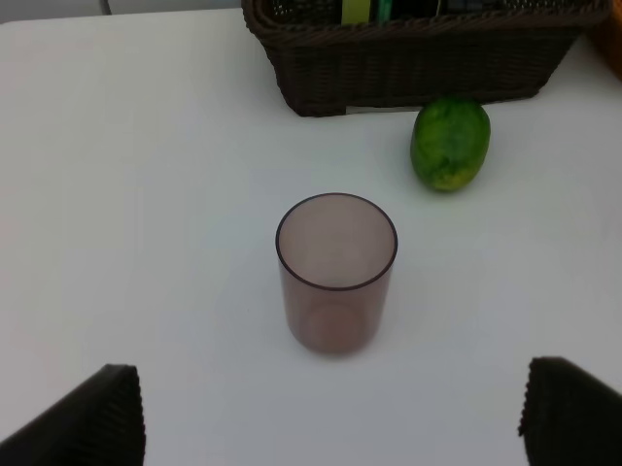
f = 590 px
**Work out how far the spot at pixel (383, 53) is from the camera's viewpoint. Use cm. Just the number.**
49.1

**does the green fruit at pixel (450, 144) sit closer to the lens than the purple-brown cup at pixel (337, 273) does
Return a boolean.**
false

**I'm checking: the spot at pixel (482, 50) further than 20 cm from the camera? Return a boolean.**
true

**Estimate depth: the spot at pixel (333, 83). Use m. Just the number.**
0.515

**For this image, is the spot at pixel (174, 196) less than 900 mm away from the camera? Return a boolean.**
true

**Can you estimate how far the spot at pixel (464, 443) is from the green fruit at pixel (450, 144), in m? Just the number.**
0.213

